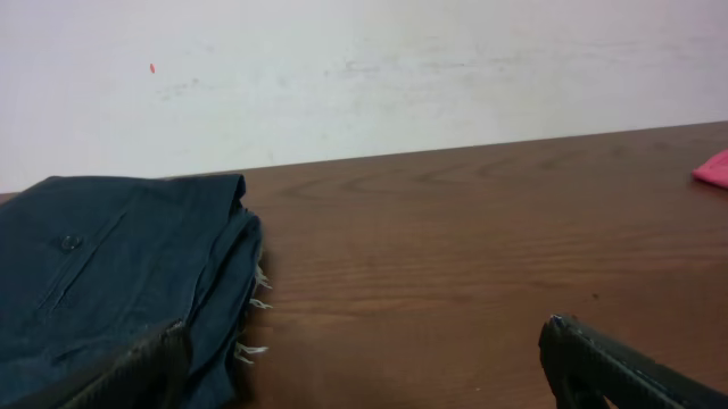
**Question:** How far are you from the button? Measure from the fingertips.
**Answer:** 31.4 centimetres

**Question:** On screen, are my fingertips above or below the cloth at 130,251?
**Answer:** below

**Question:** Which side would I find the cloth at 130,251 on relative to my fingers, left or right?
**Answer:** left

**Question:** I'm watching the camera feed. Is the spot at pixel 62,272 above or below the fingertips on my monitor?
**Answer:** above

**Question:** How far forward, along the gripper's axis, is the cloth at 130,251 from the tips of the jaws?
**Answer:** 17.2 centimetres

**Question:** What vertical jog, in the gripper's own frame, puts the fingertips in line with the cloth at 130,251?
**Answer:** down by 8.8 centimetres

